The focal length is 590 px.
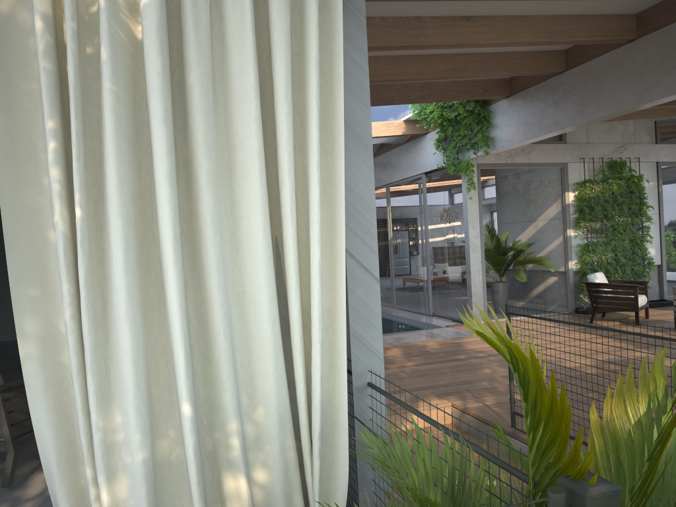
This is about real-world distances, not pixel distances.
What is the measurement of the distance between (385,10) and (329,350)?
153 inches

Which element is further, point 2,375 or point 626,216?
point 626,216

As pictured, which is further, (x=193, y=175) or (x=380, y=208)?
(x=380, y=208)

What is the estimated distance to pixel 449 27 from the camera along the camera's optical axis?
5515 millimetres

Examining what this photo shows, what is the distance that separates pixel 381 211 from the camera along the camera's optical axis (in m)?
13.3

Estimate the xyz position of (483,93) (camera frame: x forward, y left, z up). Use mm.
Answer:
(8236, -2048, 2252)

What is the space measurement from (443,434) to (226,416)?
2.68 feet

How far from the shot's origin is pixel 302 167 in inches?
86.1

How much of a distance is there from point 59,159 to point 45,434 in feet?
2.92

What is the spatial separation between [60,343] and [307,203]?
97cm

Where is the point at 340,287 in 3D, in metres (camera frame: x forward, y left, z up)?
(2.17, -0.01, -0.13)

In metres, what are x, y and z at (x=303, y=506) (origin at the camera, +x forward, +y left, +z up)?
(2.17, 0.13, -0.94)

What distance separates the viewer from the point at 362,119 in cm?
233

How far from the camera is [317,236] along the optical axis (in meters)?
2.10

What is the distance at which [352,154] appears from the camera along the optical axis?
232cm

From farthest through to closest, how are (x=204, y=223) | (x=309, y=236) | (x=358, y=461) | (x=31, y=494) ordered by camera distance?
(x=31, y=494)
(x=358, y=461)
(x=309, y=236)
(x=204, y=223)

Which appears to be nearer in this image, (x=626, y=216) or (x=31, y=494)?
(x=31, y=494)

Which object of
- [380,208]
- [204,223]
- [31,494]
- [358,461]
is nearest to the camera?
[204,223]

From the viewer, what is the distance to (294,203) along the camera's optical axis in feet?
6.88

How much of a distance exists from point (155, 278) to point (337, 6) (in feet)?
3.86

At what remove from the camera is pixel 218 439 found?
6.58ft

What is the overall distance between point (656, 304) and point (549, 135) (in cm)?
470

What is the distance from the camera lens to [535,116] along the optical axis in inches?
308
